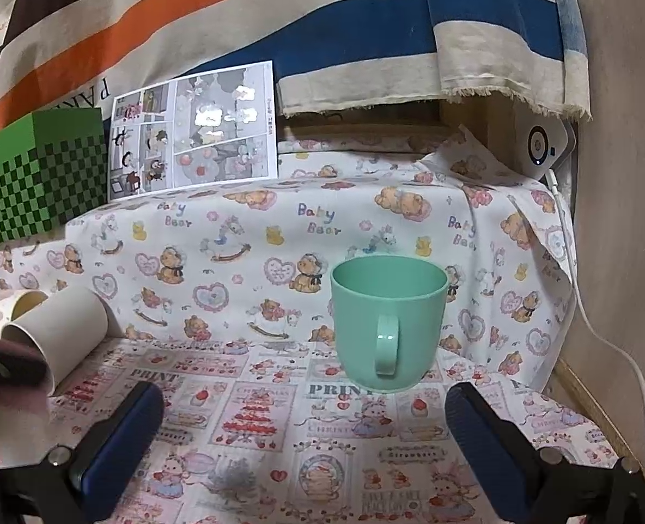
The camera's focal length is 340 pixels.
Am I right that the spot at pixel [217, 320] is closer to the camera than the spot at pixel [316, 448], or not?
nope
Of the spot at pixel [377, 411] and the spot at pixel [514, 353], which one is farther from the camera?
spot at pixel [514, 353]
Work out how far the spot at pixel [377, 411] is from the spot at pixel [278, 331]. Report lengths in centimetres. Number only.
13.4
